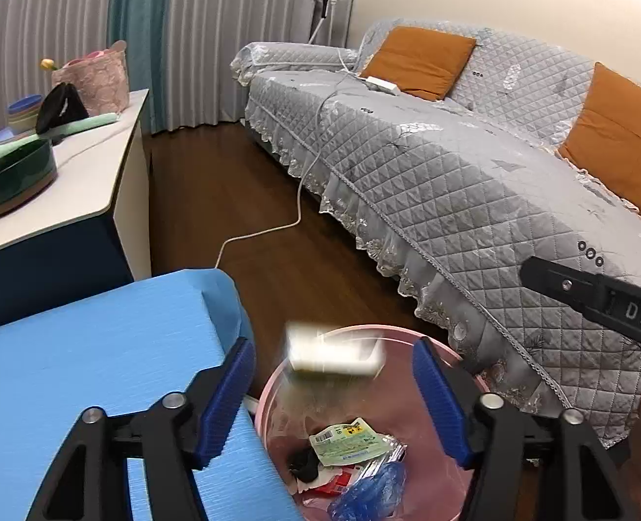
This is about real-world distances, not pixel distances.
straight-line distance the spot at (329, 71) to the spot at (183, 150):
94 cm
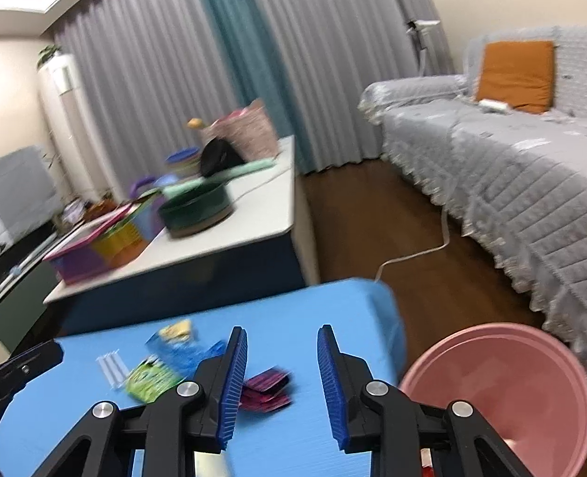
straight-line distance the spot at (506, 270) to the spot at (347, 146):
171 cm
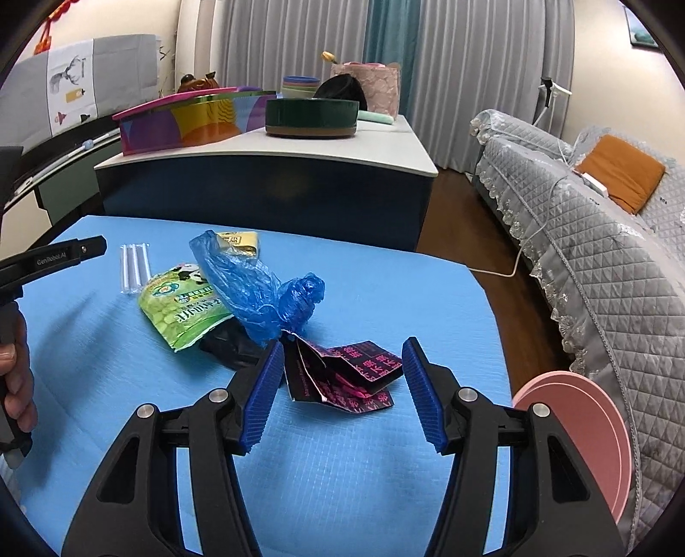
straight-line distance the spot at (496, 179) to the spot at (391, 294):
122 cm
